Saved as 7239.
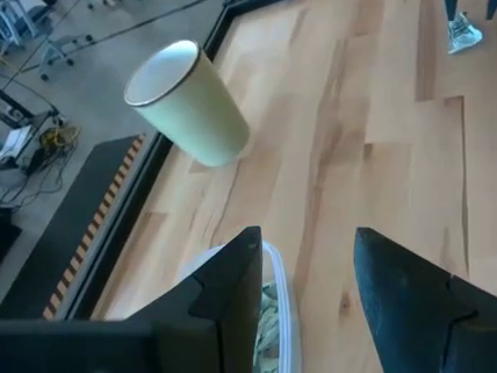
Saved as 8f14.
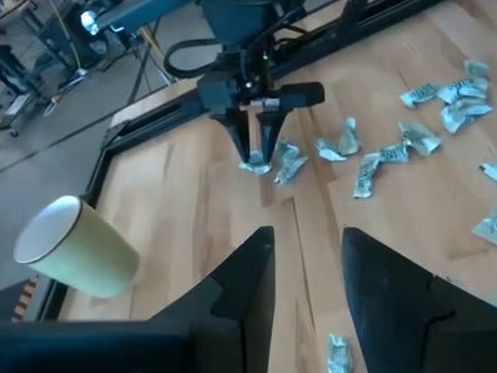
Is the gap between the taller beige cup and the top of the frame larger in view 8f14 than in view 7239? Yes
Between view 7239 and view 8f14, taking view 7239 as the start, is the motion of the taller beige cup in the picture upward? No
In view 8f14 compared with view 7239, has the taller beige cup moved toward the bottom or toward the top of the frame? Toward the bottom
